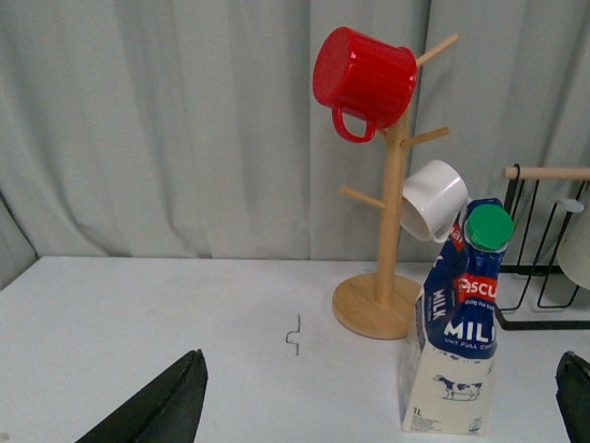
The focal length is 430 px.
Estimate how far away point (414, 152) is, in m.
0.517
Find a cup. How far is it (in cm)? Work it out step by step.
Pixel: (363, 75)
Edges: (343, 137), (377, 40)
Size in pixels = √((377 − 343)² + (137 − 40)²) = 103 px
Actual size ≈ 8.4 cm
Distance = focal length × actual size ÷ size in pixels = 430 × 8.4 ÷ 103 = 35.1 cm
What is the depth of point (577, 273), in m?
0.479
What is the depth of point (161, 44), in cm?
45.8
